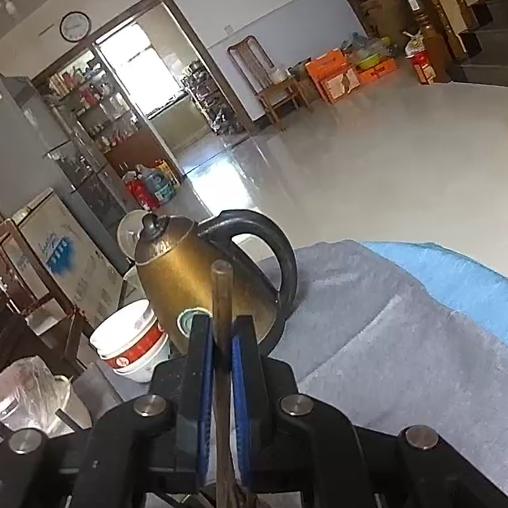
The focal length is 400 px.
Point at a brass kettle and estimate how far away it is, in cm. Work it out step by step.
Position in the image: (175, 253)
Edges: (140, 282), (296, 282)
Apparent size = 296 − 140 = 156 px
Physical size ≈ 20.7 cm
Depth = focal length × physical size / apparent size = 400 × 20.7 / 156 = 53.1 cm
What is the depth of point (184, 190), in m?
4.13
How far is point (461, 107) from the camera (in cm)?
214.2
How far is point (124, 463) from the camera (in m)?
0.06
